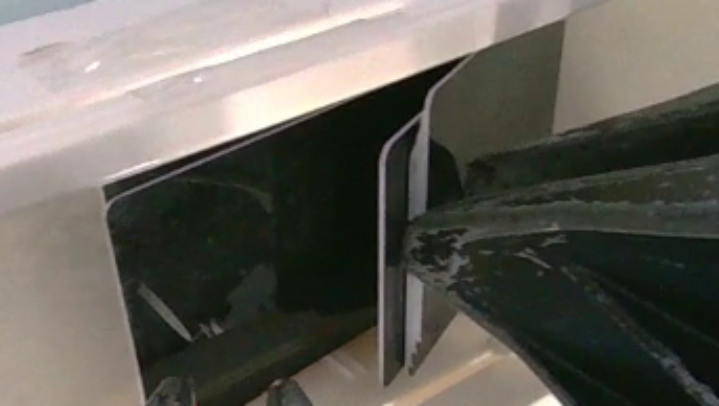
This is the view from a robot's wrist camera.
Estimate how far the surface at (539, 124) lies from the surface at (390, 21) in the physical scene. Roughly is fine. -> Roughly 0.10 meters in a straight line.
Which of the two, the surface at (390, 21) or the surface at (275, 352), is further from the camera? -> The surface at (275, 352), it's more distant.
As seen in the photo, which lies farther from the camera: the surface at (617, 134) or the surface at (539, 124)? -> I think the surface at (539, 124).
How far into the scene is the surface at (487, 241), counting from the camera? Roughly is fine. -> Approximately 0.15 meters.
whether the surface at (86, 384) is farther from the viewer than the surface at (149, 103)
Reply YES or NO. -> YES.
